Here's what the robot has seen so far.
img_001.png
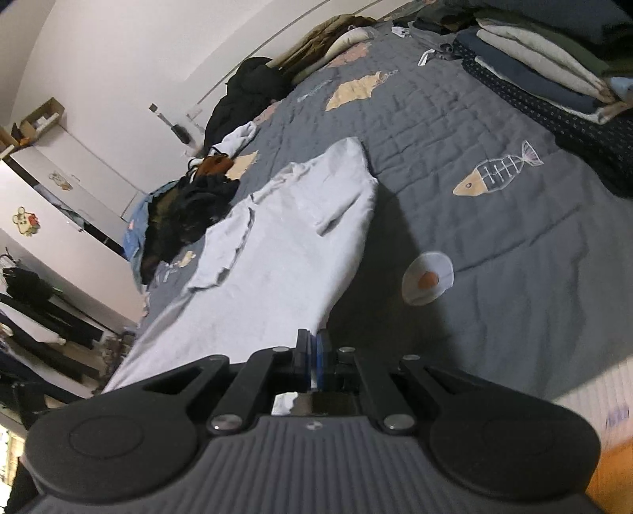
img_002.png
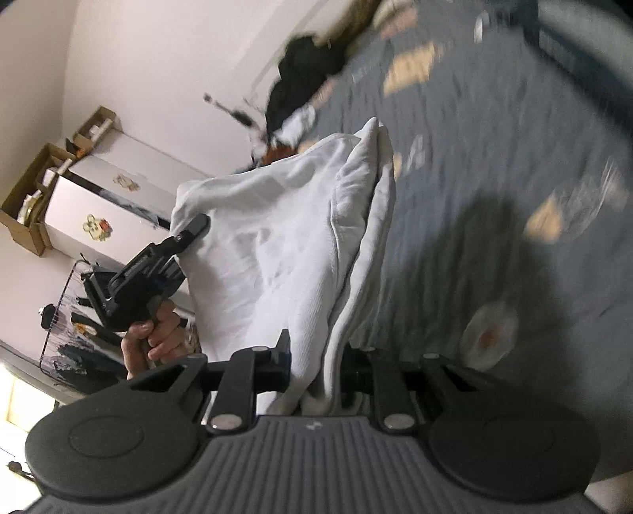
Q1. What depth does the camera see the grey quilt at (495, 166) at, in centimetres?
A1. 34.7 cm

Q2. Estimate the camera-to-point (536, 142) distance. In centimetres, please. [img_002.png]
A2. 28.8 cm

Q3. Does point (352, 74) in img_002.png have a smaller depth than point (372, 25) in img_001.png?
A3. yes

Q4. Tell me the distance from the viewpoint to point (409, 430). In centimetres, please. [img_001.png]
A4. 5.5 cm

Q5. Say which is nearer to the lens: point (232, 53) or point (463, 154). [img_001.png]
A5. point (463, 154)

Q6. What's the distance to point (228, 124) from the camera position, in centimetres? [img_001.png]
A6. 148.5 cm

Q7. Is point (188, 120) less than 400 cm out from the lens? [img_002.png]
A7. yes

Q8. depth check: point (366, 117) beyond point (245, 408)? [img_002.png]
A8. yes

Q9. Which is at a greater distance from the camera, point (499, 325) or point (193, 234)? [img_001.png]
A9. point (193, 234)

